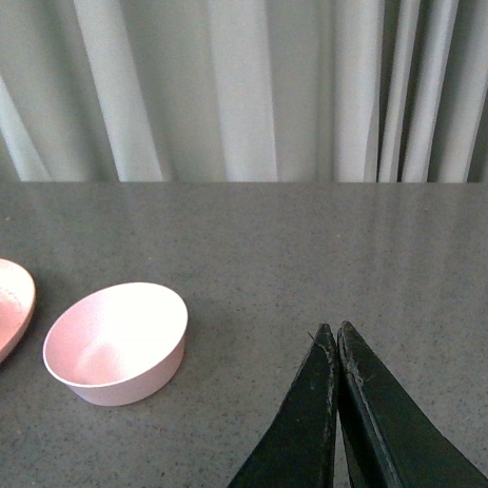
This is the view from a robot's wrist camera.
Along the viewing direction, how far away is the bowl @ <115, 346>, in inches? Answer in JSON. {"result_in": 15.6}
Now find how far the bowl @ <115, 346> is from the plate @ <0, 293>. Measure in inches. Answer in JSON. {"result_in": 6.7}
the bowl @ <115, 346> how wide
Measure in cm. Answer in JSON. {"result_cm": 11.7}
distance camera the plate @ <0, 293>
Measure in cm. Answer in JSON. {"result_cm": 45.7}
